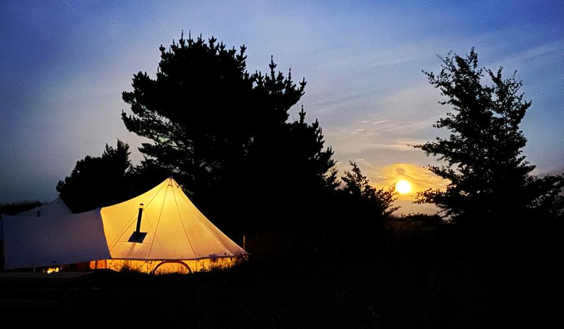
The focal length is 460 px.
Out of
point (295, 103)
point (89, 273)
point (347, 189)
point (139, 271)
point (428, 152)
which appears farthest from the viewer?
point (295, 103)

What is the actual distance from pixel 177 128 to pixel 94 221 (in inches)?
386

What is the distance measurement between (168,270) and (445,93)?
362 inches

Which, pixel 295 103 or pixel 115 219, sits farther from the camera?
pixel 295 103

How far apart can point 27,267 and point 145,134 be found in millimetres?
11080

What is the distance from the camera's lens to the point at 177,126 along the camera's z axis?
67.9 ft

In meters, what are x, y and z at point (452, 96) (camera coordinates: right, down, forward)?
(4.97, -1.98, 13.32)

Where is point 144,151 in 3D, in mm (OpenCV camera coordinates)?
(-6200, -576, 20516)

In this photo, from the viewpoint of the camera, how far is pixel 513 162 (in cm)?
1241

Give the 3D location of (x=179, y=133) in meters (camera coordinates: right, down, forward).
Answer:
(-4.63, -1.39, 20.55)

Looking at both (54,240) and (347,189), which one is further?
(347,189)

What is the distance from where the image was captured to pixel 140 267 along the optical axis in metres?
11.1

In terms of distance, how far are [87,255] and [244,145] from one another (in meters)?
10.9

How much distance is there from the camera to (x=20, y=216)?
36.5ft

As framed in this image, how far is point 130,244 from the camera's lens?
450 inches

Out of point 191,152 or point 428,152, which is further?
point 191,152

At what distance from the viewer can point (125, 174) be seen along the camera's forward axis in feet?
69.6

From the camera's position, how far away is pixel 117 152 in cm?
2636

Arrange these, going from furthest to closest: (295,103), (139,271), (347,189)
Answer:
1. (295,103)
2. (347,189)
3. (139,271)

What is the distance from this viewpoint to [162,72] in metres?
21.2

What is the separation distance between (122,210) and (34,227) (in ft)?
6.98

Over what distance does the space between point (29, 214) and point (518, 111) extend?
1351cm

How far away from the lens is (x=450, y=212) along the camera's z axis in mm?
12805
